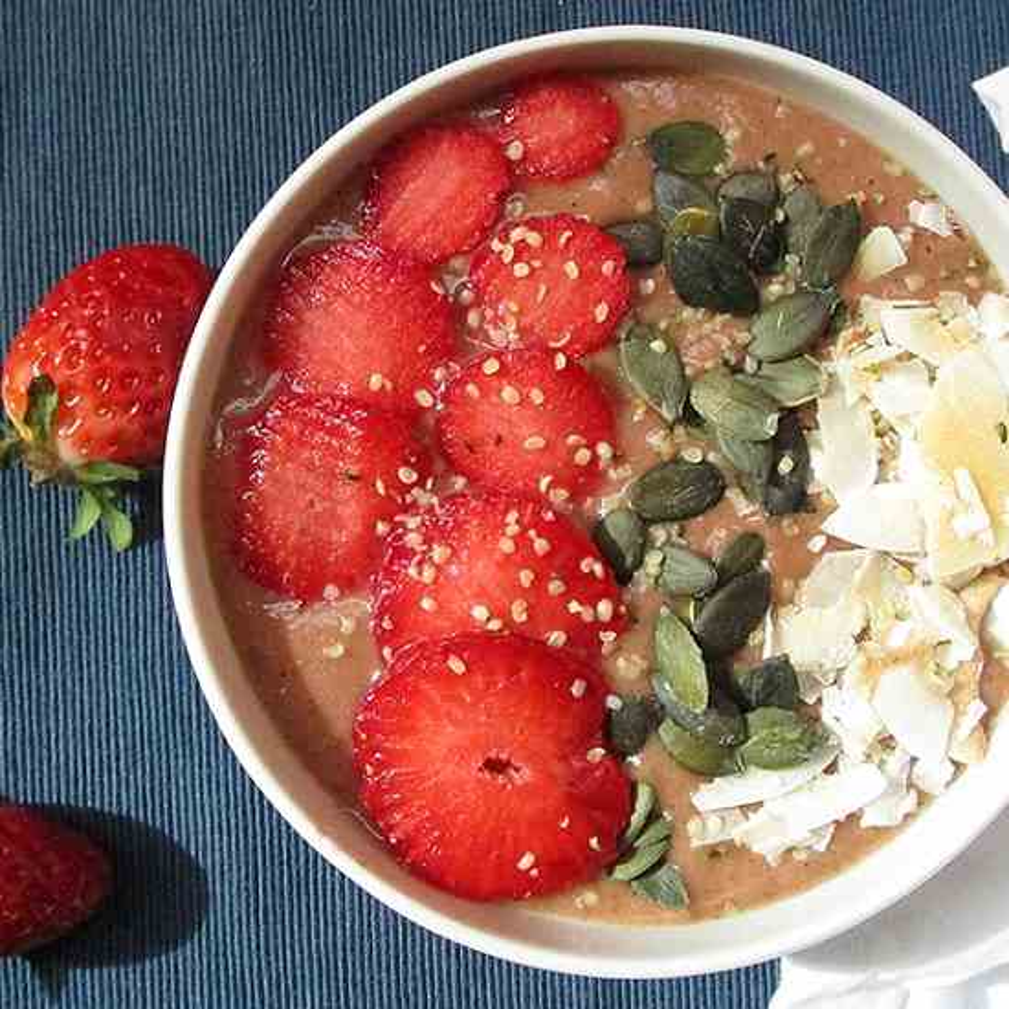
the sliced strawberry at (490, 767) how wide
3 centimeters.
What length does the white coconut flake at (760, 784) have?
2 centimeters.
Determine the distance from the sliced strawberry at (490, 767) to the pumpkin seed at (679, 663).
3 centimeters.
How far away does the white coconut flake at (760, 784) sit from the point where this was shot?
34 centimeters.
